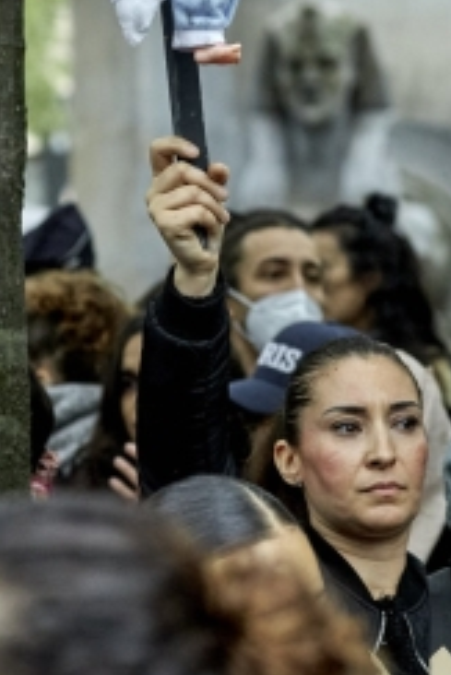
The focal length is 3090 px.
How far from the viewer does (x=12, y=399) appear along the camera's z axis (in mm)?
5995

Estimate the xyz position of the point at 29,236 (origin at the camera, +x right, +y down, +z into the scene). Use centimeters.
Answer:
(-65, -33, 1017)

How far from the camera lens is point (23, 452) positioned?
19.8 feet

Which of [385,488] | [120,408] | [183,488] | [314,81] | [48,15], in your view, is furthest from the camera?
[48,15]

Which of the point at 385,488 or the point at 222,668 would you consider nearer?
the point at 222,668

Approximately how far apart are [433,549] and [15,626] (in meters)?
4.44

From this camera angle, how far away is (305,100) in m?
15.8

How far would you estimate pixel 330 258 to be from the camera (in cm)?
937

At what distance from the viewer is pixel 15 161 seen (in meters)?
5.98

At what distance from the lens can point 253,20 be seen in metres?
16.4

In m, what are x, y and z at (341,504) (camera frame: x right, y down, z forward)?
(0.22, 0.32, 5.86)

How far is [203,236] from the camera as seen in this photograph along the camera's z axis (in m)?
5.62

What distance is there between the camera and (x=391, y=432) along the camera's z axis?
5947 mm

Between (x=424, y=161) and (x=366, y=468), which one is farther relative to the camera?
(x=424, y=161)

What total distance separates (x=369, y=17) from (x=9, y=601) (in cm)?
1423

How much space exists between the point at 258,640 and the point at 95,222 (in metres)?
14.2

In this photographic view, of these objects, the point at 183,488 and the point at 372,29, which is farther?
the point at 372,29

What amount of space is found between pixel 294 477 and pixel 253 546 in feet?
5.77

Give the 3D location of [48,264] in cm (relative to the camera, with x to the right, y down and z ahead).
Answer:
(-57, -24, 990)

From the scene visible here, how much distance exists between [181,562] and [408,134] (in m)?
14.0

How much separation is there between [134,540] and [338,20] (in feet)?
43.3

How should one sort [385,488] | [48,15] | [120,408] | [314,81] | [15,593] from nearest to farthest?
[15,593] < [385,488] < [120,408] < [314,81] < [48,15]

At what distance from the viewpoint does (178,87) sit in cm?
544
